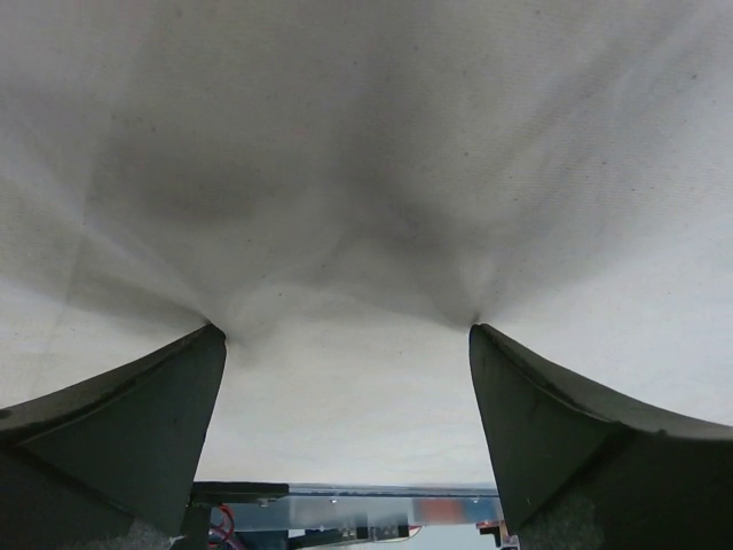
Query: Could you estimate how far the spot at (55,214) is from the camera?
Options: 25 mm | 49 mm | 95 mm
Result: 95 mm
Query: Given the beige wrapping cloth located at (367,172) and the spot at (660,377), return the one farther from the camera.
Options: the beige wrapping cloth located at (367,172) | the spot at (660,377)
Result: the spot at (660,377)
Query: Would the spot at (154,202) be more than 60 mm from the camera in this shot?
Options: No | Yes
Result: Yes
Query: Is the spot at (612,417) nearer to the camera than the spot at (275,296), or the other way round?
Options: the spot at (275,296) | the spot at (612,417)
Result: the spot at (612,417)
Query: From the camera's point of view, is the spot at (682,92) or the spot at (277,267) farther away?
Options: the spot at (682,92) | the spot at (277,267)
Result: the spot at (277,267)
